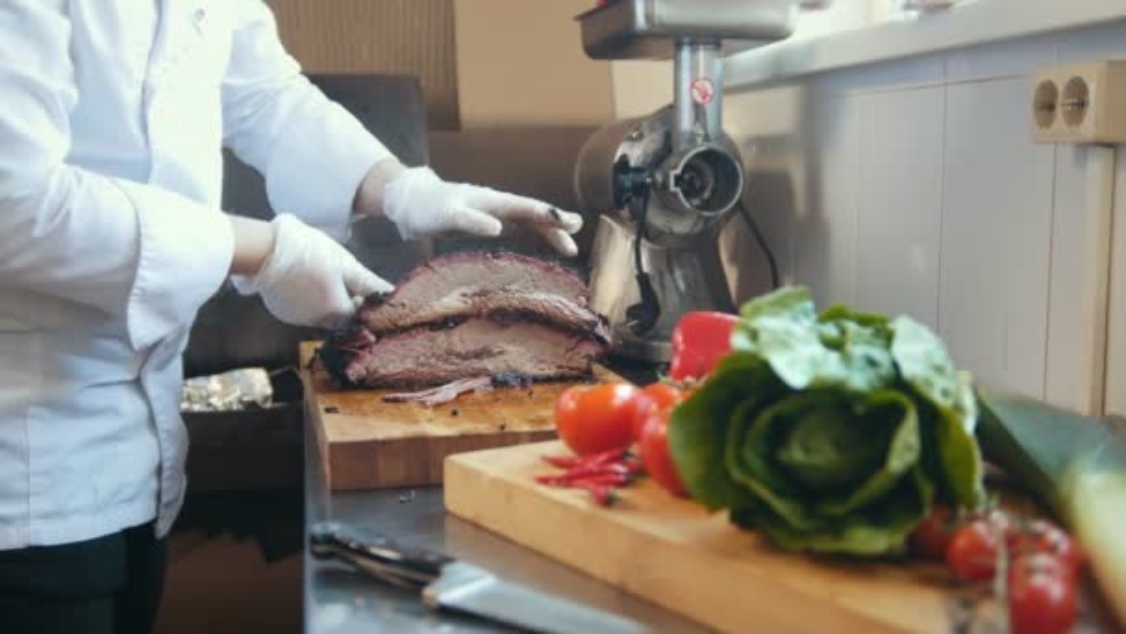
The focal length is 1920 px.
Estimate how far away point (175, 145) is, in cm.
167.7
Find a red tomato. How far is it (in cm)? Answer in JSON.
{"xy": [660, 453], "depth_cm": 131.7}
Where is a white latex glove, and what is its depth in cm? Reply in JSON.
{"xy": [471, 210], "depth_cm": 189.3}
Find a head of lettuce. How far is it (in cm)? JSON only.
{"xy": [828, 429], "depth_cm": 119.0}
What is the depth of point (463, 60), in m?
2.661
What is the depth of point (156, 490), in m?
1.732
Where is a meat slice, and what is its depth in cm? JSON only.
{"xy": [462, 355], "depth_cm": 178.7}
